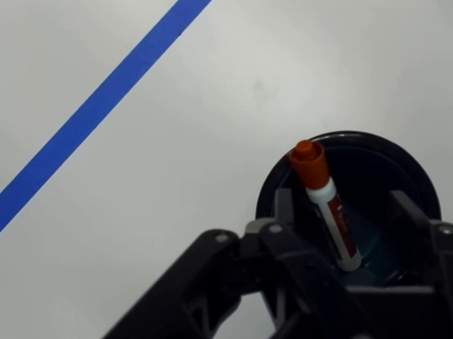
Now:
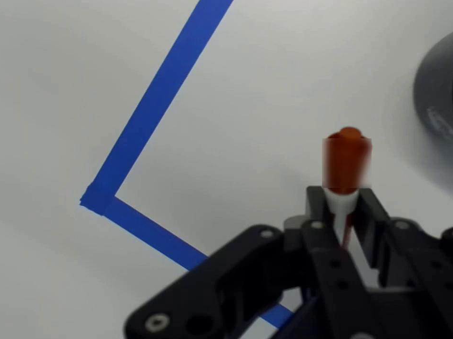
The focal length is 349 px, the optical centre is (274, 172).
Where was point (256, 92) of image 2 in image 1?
[115, 200]
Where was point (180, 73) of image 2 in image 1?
[43, 174]
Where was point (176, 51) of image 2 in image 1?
[44, 153]
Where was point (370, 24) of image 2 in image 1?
[232, 148]
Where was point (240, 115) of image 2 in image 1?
[95, 222]
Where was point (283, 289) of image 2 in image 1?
on the gripper
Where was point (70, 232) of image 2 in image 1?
out of view
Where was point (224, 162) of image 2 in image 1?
[69, 271]
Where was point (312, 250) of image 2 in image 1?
on the gripper
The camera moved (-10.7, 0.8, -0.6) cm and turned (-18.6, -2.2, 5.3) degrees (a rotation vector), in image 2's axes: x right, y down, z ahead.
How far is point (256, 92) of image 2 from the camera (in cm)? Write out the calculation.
Same point in image 1: (115, 200)
Lens distortion: small
Corrected for the turn = (115, 200) rotated by (18.6, 2.2, -5.3) degrees = (126, 100)
Disparity in x = 126 - 256 = -130 px
Pixels from centre = 126 - 274 = -148 px
Depth = (focal length * move right - pixels from centre * move ahead) / disparity = (349 * (-10.7) - (-148) * (-0.6)) / (-130) = (-3734.3 - 88.8) / (-130) = -3823.1 / (-130) = 29.4 cm
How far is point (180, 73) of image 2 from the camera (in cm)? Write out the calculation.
Same point in image 1: (43, 174)
Lens distortion: small
Corrected for the turn = (43, 174) rotated by (18.6, 2.2, -5.3) degrees = (49, 80)
Disparity in x = 49 - 180 = -131 px
Pixels from centre = 49 - 274 = -225 px
Depth = (focal length * move right - pixels from centre * move ahead) / disparity = (349 * (-10.7) - (-225) * (-0.6)) / (-131) = (-3734.3 - 135) / (-131) = -3869.3 / (-131) = 29.5 cm
